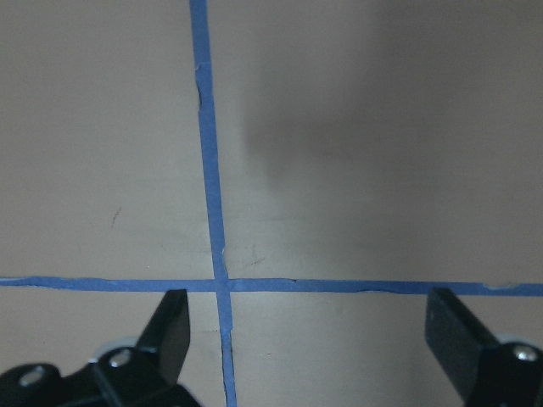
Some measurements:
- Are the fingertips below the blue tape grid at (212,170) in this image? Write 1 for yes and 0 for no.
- 1.
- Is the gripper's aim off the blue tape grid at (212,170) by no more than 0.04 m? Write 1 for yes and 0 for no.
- 0
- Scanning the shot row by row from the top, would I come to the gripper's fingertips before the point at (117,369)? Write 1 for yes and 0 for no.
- 1.
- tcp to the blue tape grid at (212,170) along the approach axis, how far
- 4.1 in.
